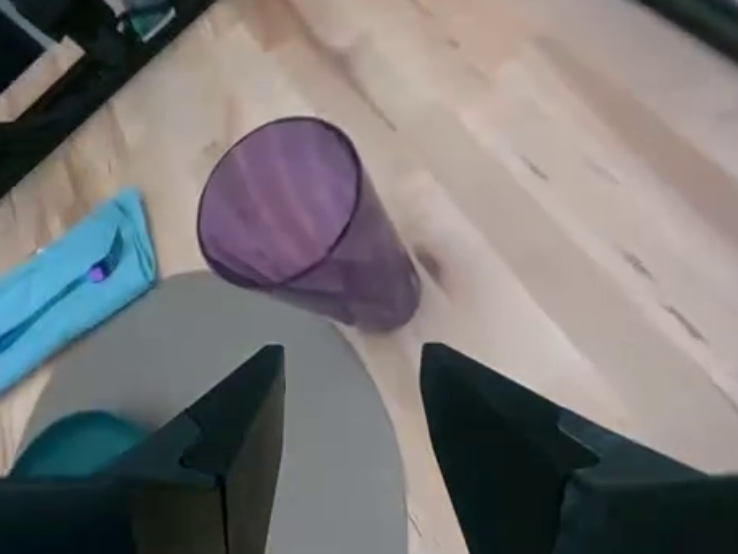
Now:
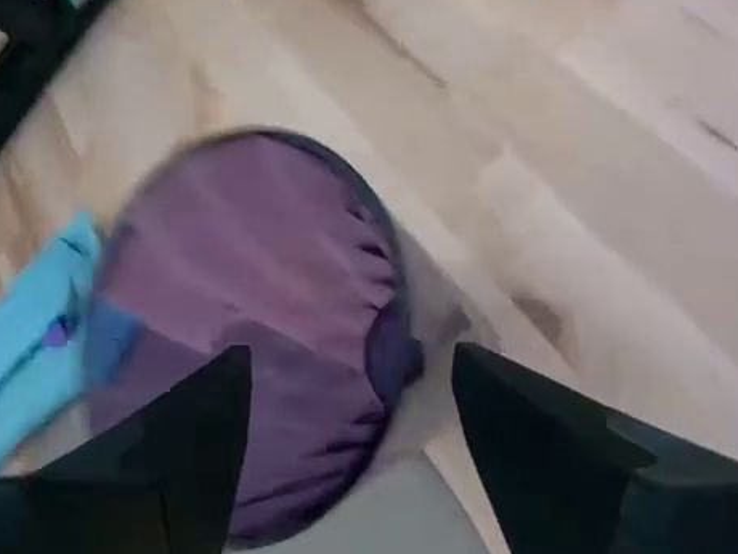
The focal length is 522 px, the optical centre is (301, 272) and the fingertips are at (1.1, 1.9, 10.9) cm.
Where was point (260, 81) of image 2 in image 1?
[275, 111]
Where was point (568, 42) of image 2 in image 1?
[466, 111]
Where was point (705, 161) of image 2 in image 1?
[532, 190]
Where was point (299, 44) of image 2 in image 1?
[305, 90]
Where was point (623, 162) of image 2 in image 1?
[488, 182]
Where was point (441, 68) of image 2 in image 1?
[394, 118]
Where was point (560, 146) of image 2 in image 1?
[455, 169]
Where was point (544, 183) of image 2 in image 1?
[444, 189]
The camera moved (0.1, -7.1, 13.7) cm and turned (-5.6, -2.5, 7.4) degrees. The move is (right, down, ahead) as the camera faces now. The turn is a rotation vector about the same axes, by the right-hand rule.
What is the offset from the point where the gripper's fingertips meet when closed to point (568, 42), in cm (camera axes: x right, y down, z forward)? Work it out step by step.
In image 1: (466, 111)
Lens distortion: small
Corrected for the turn = (466, 111) rotated by (5.6, 2.5, -7.4) degrees = (471, 28)
Disparity in x = 471 - 568 = -97 px
Pixels from centre = 471 - 301 = 170 px
Depth = (focal length × move right - pixels from centre × move ahead) / disparity = (522 × 0.1 - 170 × 13.7) / (-97) = (52.2 - 2329) / (-97) = -2276.8 / (-97) = 23.5 cm
Right of the camera ≈ 12.2 cm
Down from the camera ≈ -10.5 cm
From the fingertips = (right, down, depth) - fingertips = (12.2, -10.5, 23.5) - (1.1, 1.9, 10.9) = (11.1, -12.4, 12.6) cm
Would closing now pinch that exact spot? no
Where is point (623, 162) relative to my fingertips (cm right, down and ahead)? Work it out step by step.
In image 1: (488, 182)
Lens distortion: small
Corrected for the turn = (488, 182) rotated by (5.6, 2.5, -7.4) degrees = (502, 100)
Disparity in x = 502 - 623 = -121 px
Pixels from centre = 502 - 301 = 201 px
Depth = (focal length × move right - pixels from centre × move ahead) / disparity = (522 × 0.1 - 201 × 13.7) / (-121) = (52.2 - 2753.7) / (-121) = -2701.5 / (-121) = 22.3 cm
Right of the camera = (x - centre x) × depth / focal length = (623 - 301) × 22.3 / 522 = 13.8 cm
Down from the camera = (y - centre y) × depth / focal length = (162 - 272) × 22.3 / 522 = -4.7 cm
From the fingertips = (right, down, depth) - fingertips = (13.8, -4.7, 22.3) - (1.1, 1.9, 10.9) = (12.7, -6.6, 11.4) cm
Would closing now pinch that exact spot? no
